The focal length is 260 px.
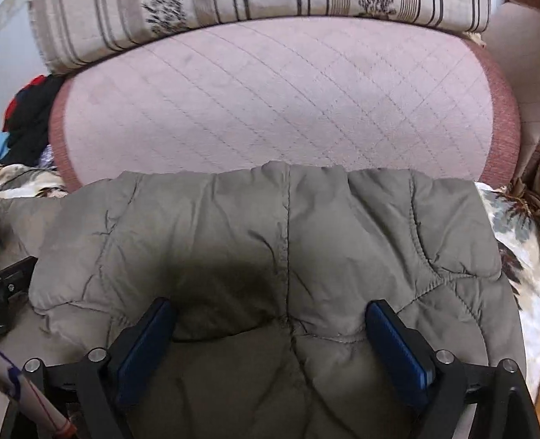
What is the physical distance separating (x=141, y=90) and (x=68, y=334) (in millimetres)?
294

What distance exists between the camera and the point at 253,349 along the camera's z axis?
9.9 cm

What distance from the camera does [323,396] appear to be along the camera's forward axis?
0.268ft

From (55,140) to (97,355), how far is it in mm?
448

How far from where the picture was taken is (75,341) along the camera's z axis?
0.296ft

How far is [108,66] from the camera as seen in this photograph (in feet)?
0.918

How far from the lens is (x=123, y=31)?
247 mm

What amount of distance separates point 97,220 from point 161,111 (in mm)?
200

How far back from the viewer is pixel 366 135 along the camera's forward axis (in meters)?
0.275

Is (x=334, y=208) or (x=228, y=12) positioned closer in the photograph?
(x=334, y=208)

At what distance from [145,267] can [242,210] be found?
57 mm

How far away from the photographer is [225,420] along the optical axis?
0.075 m

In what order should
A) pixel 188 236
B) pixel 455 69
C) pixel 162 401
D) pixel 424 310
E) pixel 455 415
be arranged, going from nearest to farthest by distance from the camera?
pixel 455 415, pixel 162 401, pixel 424 310, pixel 188 236, pixel 455 69

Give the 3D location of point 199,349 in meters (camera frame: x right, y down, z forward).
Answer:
(-0.031, 0.056, 0.101)

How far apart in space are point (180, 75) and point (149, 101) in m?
0.051

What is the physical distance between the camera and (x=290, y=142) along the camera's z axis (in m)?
0.290

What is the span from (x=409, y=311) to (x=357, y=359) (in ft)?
0.112

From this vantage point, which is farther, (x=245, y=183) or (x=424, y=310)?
(x=245, y=183)

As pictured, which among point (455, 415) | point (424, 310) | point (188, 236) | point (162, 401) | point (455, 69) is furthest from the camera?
point (455, 69)

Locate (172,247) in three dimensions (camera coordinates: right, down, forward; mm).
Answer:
(-48, 14, 123)

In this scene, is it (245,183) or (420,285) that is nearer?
(420,285)

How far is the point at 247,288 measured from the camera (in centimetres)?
11.3

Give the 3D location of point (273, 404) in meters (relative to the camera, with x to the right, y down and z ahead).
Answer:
(0.001, 0.070, 0.081)
